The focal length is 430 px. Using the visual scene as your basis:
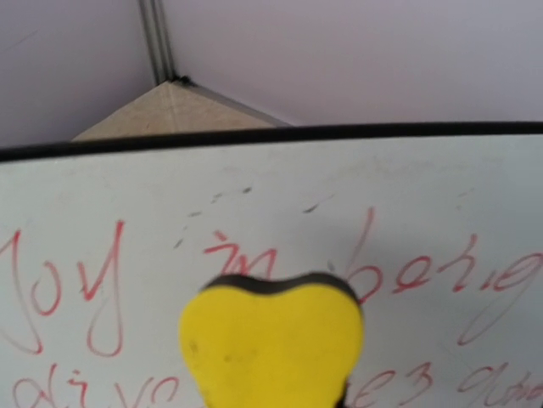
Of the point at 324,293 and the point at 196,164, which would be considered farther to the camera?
the point at 196,164

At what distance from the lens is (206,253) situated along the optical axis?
0.21 m

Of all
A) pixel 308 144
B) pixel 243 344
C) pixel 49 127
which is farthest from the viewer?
pixel 49 127

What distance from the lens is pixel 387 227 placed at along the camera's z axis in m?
0.20

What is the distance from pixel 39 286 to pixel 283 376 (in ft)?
0.58

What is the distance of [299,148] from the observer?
0.612ft

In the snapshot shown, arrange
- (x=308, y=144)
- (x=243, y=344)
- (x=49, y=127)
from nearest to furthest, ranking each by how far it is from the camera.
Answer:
(x=243, y=344)
(x=308, y=144)
(x=49, y=127)

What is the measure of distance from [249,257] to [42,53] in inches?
24.17

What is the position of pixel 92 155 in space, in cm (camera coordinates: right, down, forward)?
(-7.8, -2.1, 18.3)

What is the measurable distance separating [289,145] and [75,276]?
124 mm

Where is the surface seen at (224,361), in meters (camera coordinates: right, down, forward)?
(-0.008, 0.030, 0.081)

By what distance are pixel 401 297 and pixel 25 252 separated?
196 millimetres

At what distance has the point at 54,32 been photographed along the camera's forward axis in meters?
0.63

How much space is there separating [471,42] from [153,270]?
432 mm

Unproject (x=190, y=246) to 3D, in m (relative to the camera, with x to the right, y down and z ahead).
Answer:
(-0.037, 0.020, 0.204)

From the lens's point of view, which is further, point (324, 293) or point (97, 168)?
point (97, 168)

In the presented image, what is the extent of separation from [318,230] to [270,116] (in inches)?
21.50

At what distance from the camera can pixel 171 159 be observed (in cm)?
18.7

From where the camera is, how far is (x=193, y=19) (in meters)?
0.71

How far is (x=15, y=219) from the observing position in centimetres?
19.2

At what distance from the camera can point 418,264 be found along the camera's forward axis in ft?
0.71

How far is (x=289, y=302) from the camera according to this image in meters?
0.08
